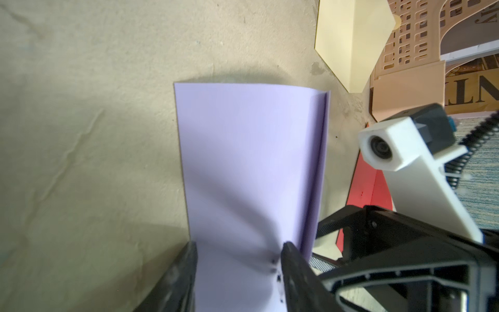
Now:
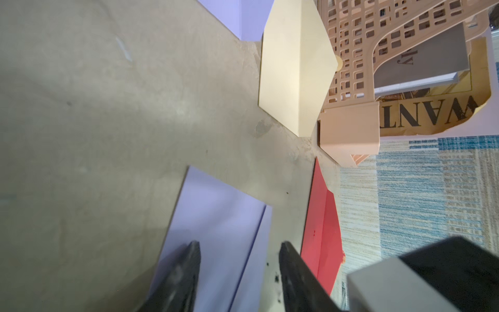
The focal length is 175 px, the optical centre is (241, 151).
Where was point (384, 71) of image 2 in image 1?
[456, 34]
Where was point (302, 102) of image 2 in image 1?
[353, 60]
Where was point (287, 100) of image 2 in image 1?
[340, 54]
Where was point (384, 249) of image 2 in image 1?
hidden
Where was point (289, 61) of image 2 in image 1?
[343, 19]
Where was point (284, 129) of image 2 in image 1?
[336, 79]
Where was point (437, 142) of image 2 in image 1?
out of view
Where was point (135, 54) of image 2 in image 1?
out of view
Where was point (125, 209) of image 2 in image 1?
[237, 78]
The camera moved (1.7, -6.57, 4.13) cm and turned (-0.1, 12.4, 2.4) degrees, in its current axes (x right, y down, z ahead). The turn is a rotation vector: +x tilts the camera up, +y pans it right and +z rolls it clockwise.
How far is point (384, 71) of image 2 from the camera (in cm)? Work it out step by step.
Match in image 1: (456, 34)
Lens distortion: small, but non-square pixels can throw off triangulation
Estimated depth: about 36.9 cm
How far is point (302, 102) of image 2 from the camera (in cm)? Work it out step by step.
Match in image 1: (353, 60)
Lens distortion: small, but non-square pixels can throw off triangulation
Estimated depth: about 23.4 cm
